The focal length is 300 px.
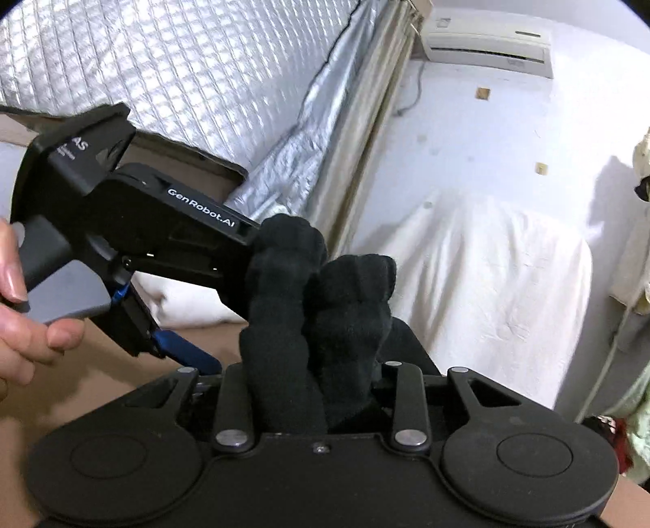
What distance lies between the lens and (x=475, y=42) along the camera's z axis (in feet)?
3.86

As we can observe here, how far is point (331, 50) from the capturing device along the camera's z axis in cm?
123.1

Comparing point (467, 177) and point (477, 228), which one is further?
point (467, 177)

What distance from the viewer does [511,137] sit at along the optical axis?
118.7 cm

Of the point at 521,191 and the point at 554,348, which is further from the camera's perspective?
the point at 521,191

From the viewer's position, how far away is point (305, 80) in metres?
1.19

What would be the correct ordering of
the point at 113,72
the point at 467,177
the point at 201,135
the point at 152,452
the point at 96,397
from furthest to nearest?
the point at 467,177
the point at 201,135
the point at 113,72
the point at 96,397
the point at 152,452

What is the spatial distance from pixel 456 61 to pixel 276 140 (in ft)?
4.33

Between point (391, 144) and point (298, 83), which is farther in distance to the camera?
point (391, 144)

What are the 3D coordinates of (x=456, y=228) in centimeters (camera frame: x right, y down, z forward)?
(44.8, -18.1, 92.0)

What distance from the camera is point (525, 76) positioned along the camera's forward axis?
3.812 ft

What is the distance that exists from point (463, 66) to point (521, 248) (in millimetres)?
1396

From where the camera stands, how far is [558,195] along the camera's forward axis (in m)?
1.02

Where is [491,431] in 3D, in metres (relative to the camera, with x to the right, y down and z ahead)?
(0.039, 0.034, 0.056)

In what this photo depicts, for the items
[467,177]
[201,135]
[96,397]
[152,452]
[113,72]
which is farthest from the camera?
[467,177]

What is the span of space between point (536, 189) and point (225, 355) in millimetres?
1407

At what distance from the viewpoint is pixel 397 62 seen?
1.40 meters

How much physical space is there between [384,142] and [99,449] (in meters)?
1.79

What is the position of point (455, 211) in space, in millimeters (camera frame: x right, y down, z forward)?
(464, -248, 958)

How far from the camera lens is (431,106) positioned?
4.815 ft

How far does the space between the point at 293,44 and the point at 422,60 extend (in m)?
1.05

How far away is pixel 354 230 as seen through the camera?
1576 millimetres

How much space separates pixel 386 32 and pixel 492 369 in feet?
5.71
